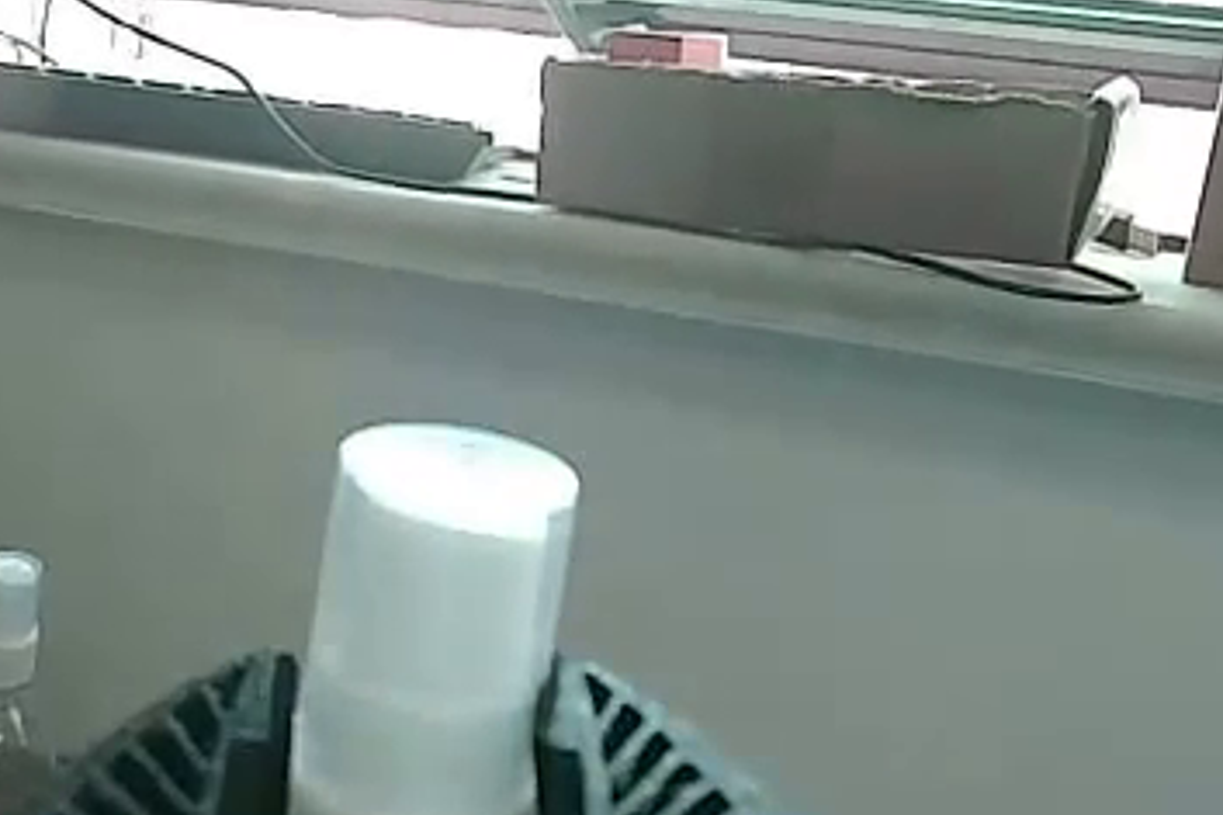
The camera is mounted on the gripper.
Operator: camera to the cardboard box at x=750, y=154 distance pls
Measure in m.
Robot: about 0.499 metres
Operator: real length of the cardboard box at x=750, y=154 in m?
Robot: about 0.178 metres
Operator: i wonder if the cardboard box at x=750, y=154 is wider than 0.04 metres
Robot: yes
